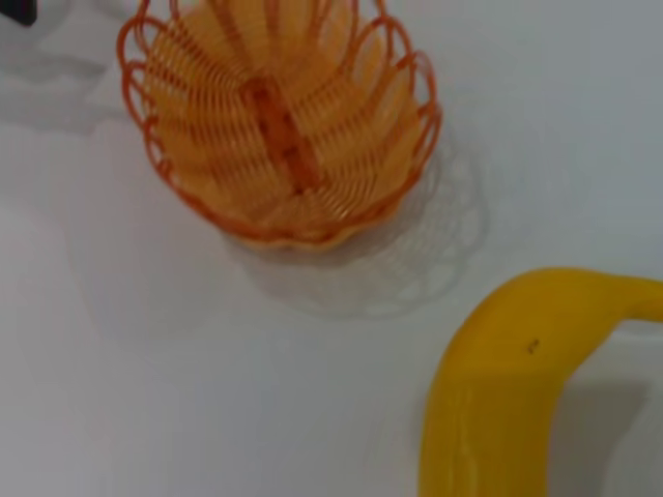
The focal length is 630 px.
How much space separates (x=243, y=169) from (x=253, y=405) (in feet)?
0.355

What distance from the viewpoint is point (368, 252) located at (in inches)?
10.40

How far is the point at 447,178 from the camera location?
282 mm

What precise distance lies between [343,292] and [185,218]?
80 mm

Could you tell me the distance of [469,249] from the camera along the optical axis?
26.2 centimetres

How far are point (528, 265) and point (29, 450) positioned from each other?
201 mm

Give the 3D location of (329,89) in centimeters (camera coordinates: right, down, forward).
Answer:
(-0.4, -7.9, 30.7)

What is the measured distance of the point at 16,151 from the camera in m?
0.307

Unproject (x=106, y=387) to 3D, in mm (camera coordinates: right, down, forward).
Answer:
(-88, 52, 238)

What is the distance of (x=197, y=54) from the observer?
31.0 cm

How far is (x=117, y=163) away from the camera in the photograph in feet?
0.981

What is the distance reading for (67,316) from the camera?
25.6 cm

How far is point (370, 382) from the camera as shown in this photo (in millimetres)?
233

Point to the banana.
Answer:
(518, 384)

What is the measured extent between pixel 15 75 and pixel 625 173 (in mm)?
310

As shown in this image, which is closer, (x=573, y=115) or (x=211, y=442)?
(x=211, y=442)

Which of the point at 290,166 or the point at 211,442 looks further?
the point at 290,166

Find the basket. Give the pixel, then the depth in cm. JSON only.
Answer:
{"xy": [281, 124], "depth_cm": 29.7}
